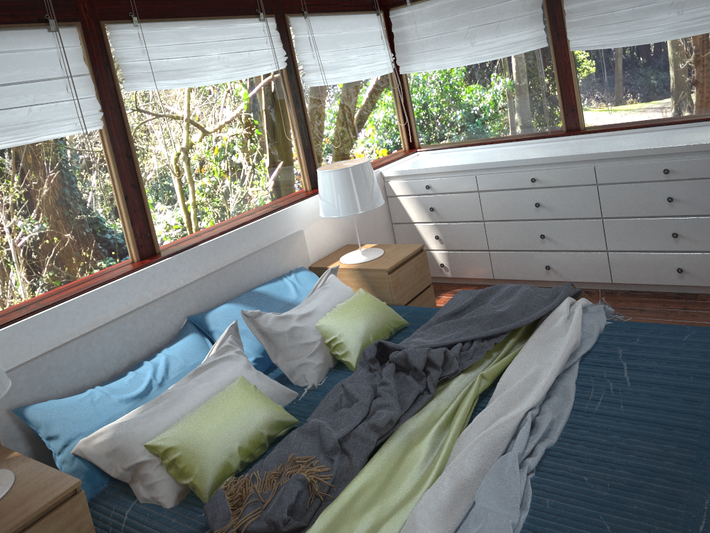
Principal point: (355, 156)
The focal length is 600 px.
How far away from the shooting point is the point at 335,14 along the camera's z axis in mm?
4451

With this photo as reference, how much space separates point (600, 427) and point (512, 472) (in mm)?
425

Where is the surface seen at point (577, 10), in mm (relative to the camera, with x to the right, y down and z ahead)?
(1515, -990, 4111)

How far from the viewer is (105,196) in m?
2.90

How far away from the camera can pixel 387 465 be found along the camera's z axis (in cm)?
192

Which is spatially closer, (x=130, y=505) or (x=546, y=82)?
(x=130, y=505)

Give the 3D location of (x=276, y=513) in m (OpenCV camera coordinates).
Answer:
(-0.23, 1.05, 1.78)

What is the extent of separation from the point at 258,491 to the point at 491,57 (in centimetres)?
343

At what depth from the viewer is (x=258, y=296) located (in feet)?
10.5

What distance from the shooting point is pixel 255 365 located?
286 centimetres

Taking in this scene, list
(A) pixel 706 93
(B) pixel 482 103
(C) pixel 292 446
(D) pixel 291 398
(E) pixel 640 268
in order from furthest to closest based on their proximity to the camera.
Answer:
(B) pixel 482 103 > (A) pixel 706 93 > (E) pixel 640 268 > (D) pixel 291 398 > (C) pixel 292 446

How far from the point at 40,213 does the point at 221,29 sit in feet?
4.82

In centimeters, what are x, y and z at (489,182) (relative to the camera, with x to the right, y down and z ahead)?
(90, 18, 406)

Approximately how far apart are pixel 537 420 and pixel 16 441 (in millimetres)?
1946

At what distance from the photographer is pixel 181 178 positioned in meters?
3.26

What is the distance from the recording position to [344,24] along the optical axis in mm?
4545

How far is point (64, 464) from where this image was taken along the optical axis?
2.21 meters

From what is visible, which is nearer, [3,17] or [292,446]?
[292,446]

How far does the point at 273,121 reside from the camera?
387cm

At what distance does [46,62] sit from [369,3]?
2.76 meters

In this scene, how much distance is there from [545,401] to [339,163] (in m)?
2.03

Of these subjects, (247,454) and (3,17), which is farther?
(3,17)

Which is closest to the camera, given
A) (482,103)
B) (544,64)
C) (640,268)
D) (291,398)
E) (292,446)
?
(292,446)
